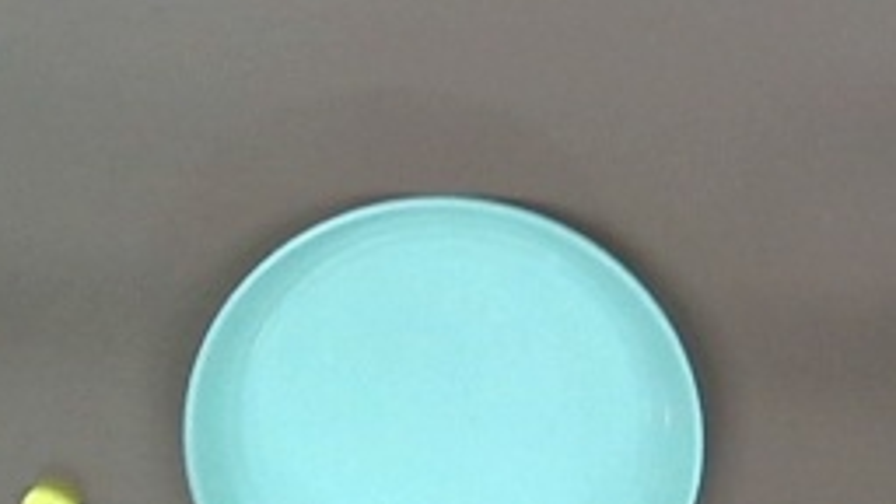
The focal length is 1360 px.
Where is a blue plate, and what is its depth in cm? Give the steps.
Position in the image: (439, 400)
Endpoints: (187, 435), (701, 435)
Size in the image = 701 - 187 = 514 px
True size: about 19.6 cm
Depth = focal length * true size / size in the image = 1360 * 19.6 / 514 = 51.9 cm
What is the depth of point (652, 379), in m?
0.524
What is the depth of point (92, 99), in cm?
50.7
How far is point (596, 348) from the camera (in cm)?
52.7
